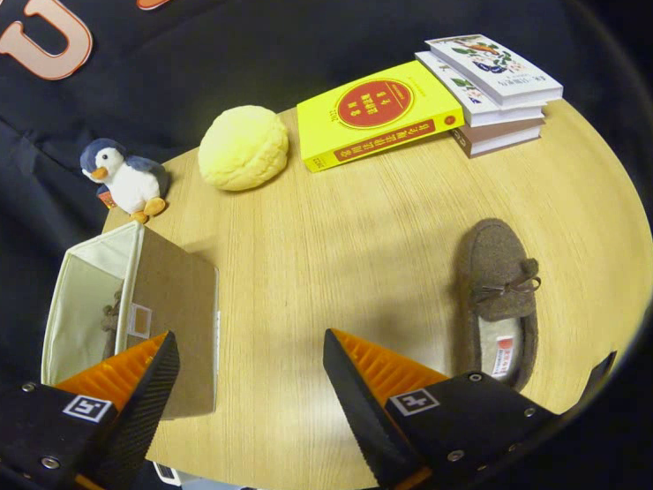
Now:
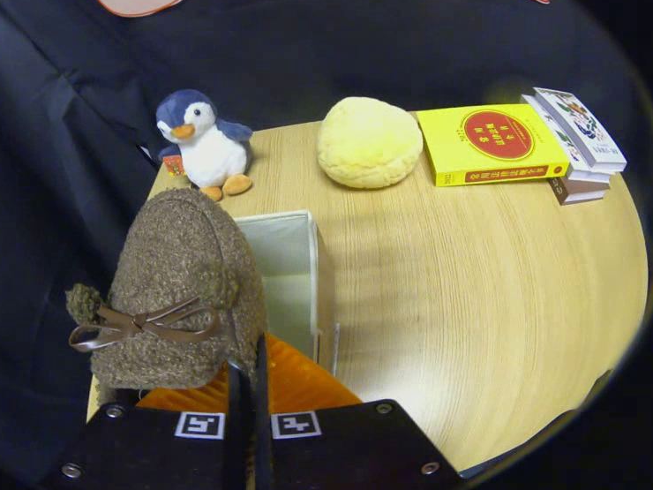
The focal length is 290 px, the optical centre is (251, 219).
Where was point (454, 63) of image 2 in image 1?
[333, 46]
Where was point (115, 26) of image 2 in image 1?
[52, 86]
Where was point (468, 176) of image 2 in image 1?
[338, 154]
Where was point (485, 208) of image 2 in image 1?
[364, 183]
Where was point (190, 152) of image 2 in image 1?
[113, 187]
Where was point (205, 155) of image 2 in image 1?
[124, 188]
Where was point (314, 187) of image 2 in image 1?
[210, 197]
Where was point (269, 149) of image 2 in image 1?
[184, 170]
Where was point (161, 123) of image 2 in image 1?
[83, 170]
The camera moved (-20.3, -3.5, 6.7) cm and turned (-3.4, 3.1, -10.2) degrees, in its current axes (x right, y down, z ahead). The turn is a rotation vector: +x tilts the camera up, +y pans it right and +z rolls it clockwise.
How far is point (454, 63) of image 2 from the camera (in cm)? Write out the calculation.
In image 1: (333, 46)
Lens distortion: too large to triangulate
Depth ≈ 40.3 cm
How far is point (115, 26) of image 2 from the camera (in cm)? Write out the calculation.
In image 1: (52, 86)
Lens distortion: too large to triangulate
Depth ≈ 50.5 cm
